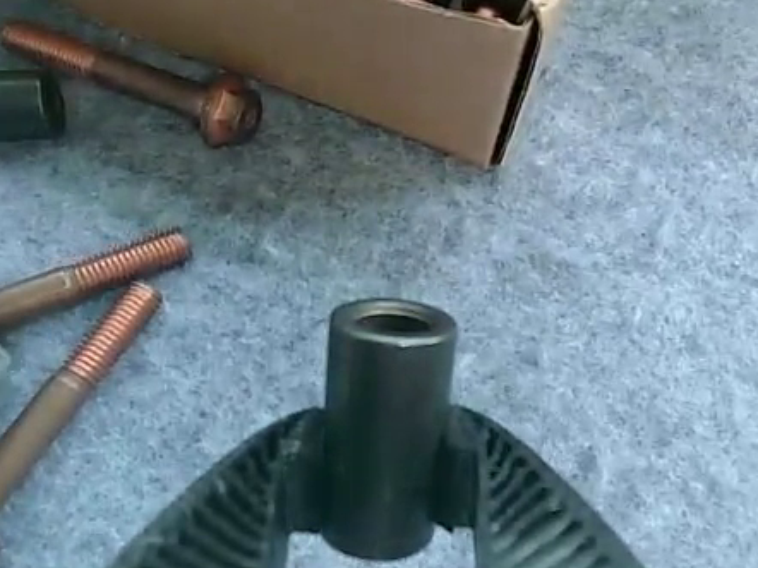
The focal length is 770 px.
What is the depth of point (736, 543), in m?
0.194
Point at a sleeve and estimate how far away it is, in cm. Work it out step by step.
Pixel: (388, 410)
Endpoints: (378, 560), (395, 298)
Size in pixels = √((395 − 378)² + (560 − 298)²) = 263 px
Physical size ≈ 4.0 cm
Distance from the camera = focal length × physical size ÷ size in pixels = 770 × 4.0 ÷ 263 = 11.7 cm
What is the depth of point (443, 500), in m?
0.118
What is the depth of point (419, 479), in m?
0.116
